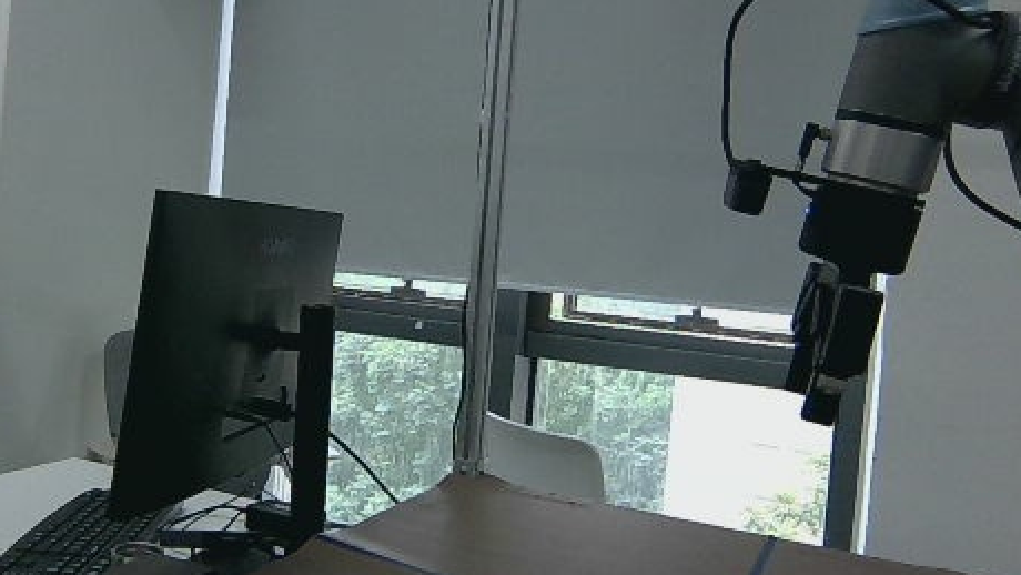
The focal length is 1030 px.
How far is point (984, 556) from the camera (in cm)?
208.3
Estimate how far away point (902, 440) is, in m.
2.152
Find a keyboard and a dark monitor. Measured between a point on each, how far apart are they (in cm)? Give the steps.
Keyboard: pixel (69, 545), depth: about 122.6 cm
Dark monitor: pixel (238, 271), depth: about 111.1 cm
Gap in the image plane: about 39.2 cm
Depth gap = 122.6 - 111.1 = 11.5 cm
Straight-line distance = sqrt(gap in the image plane^2 + depth gap^2) = sqrt(39.2^2 + 11.5^2) = 40.9 cm
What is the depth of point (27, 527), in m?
1.319
